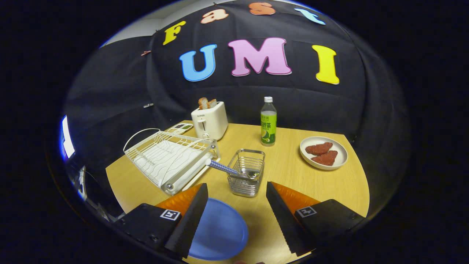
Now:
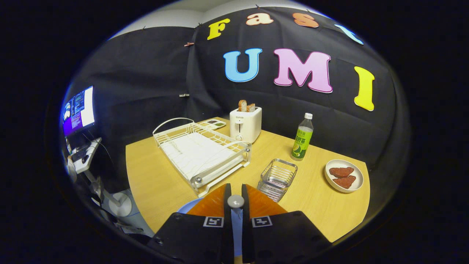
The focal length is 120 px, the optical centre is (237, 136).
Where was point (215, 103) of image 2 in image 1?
[180, 106]
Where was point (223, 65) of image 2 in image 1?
[180, 67]
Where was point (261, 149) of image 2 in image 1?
[230, 142]
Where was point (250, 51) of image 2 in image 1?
[205, 48]
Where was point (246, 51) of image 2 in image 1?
[201, 49]
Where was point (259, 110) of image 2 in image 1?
[221, 104]
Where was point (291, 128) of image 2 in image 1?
[257, 115]
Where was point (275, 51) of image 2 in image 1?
[229, 44]
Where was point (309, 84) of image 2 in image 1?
[267, 69]
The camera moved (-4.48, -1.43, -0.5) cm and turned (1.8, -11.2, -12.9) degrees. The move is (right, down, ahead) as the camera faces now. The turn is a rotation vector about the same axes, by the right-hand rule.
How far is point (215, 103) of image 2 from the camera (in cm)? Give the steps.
Match in image 1: (180, 106)
Lens distortion: too large to triangulate
Estimated depth ≈ 96.5 cm
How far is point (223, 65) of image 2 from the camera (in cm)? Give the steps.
Match in image 1: (180, 67)
Lens distortion: too large to triangulate
Estimated depth ≈ 77.2 cm
